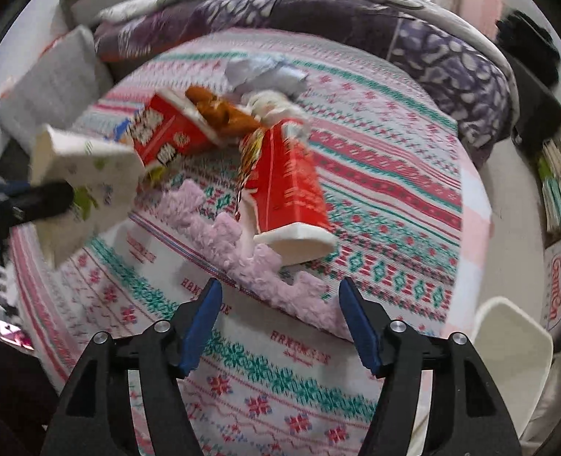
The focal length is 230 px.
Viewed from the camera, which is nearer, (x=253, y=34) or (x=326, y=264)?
(x=326, y=264)

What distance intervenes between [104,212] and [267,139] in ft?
0.419

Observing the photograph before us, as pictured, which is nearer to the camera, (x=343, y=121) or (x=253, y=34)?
(x=343, y=121)

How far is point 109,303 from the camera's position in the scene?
0.140 metres

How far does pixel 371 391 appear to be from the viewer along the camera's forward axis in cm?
11.1

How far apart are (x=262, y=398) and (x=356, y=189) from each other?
0.554 feet

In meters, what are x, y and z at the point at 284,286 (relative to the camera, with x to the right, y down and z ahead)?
(0.002, 0.032, 0.121)

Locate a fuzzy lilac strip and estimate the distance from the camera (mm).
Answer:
(240,270), 119 mm

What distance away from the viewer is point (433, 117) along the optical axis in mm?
210

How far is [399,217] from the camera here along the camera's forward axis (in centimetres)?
15.9

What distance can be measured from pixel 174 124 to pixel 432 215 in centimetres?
22.2

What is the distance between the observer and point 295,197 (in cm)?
12.6

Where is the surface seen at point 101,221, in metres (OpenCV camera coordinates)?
(-0.129, -0.004, 0.125)

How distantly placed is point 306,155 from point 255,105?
3.46 inches

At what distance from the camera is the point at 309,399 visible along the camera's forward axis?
113 mm

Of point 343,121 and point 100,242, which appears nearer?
point 100,242

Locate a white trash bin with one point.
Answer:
[512,350]

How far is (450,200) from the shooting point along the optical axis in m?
0.164

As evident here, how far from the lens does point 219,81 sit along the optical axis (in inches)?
9.86
